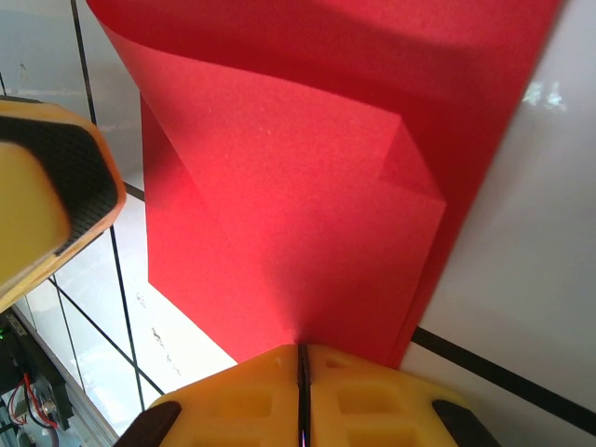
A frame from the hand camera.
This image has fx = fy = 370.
Would you say point x=280, y=261 sits under 6.9 in away from the camera?
(A) No
(B) Yes
B
Distance of point x=294, y=161 from the lens?
(A) 1.5 in
(B) 0.8 in
(C) 0.4 in
(D) 3.0 in
D
Point x=221, y=351 or point x=82, y=195: which one is nearer the camera?
(A) point x=221, y=351
(B) point x=82, y=195
B
I need to know: is point x=301, y=126 nearer the camera than point x=196, y=192 is?
(A) Yes
(B) No
A
